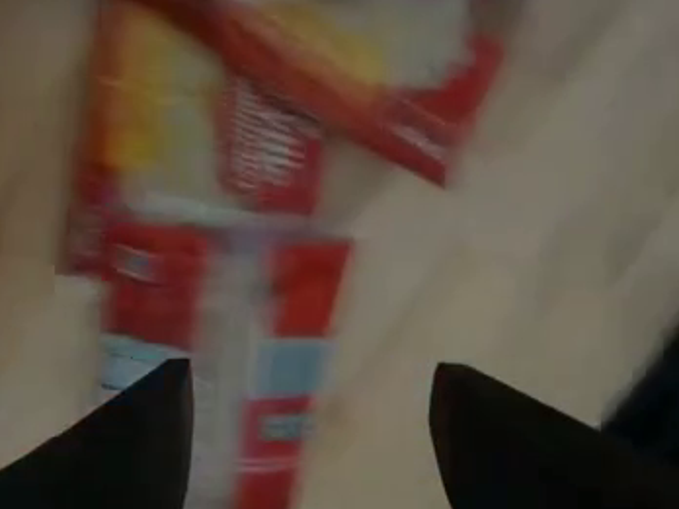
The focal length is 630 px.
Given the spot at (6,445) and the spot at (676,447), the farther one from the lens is the spot at (676,447).
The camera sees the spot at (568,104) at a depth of 31.3 centimeters.
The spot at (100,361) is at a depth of 27.5 centimeters.
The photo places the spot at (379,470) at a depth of 34.1 centimeters.
